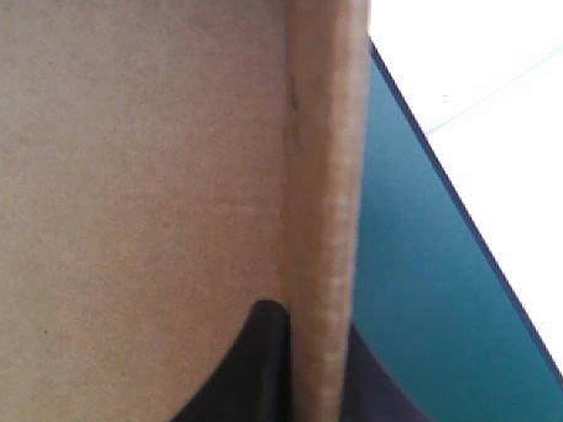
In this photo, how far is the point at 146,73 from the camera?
0.502ft

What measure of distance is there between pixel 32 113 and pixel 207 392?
10.2cm

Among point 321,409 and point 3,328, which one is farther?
point 3,328

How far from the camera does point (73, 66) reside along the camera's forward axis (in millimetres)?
154

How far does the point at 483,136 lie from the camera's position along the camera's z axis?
0.877ft

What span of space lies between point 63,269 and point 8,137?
0.038 metres

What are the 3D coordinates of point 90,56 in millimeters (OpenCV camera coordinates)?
(-48, -39, 153)

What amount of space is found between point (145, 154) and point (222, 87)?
1.05 inches

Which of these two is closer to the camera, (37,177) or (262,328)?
(262,328)

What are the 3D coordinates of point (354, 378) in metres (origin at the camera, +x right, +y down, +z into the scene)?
(0.011, 0.024, 0.091)

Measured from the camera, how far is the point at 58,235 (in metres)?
0.166

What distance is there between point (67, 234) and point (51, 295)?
0.019 metres

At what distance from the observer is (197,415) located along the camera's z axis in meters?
0.080

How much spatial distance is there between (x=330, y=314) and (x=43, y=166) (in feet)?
0.324

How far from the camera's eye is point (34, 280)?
170mm

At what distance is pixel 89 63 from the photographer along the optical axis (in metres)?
0.153

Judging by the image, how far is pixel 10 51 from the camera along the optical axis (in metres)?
0.154

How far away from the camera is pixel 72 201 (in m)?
0.164

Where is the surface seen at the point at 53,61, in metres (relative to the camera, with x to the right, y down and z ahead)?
(-0.057, -0.038, 0.154)

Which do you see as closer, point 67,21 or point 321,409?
point 321,409

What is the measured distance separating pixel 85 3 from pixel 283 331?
9.7cm
